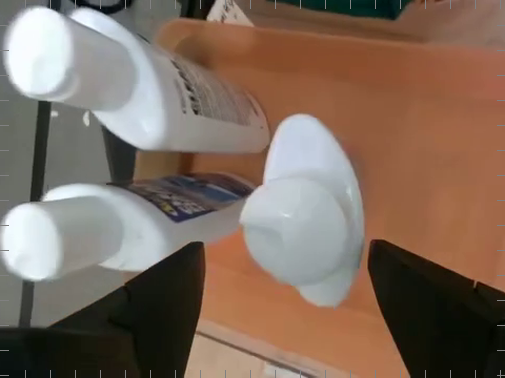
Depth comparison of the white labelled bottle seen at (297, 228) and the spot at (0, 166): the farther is the spot at (0, 166).
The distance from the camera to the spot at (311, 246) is 0.103 m.
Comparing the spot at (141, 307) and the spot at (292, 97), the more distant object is the spot at (292, 97).
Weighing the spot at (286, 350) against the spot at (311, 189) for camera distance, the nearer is the spot at (311, 189).
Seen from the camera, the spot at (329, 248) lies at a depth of 0.103 m.
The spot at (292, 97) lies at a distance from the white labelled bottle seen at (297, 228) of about 0.178 m.
